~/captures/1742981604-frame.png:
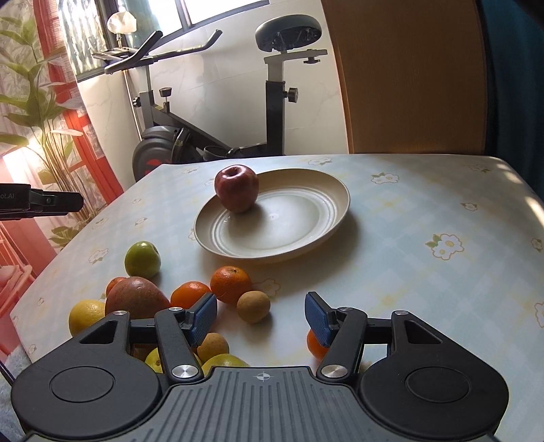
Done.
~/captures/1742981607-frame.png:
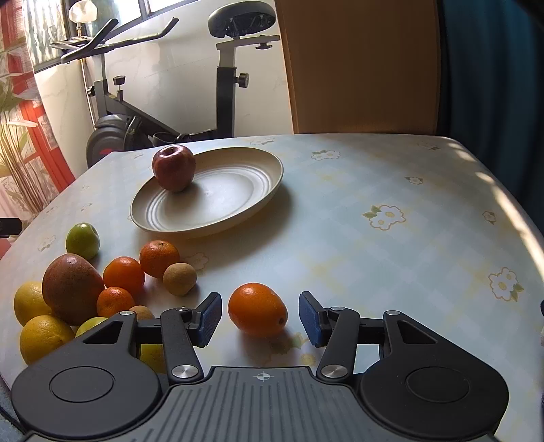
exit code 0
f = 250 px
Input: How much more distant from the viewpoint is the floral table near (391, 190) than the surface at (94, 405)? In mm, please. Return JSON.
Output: {"value_mm": 234}
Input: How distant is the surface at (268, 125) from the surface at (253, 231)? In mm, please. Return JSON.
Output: {"value_mm": 964}
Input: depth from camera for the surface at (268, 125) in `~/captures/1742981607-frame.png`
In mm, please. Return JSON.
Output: {"value_mm": 1077}
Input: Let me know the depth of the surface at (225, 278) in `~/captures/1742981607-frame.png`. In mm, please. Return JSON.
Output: {"value_mm": 215}
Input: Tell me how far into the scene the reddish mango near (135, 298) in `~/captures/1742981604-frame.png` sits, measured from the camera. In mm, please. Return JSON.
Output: {"value_mm": 185}
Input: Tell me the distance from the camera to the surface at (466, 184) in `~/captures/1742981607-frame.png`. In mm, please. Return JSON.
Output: {"value_mm": 260}
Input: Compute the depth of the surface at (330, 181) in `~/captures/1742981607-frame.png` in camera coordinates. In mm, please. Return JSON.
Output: {"value_mm": 304}
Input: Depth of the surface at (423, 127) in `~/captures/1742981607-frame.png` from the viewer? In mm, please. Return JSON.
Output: {"value_mm": 413}
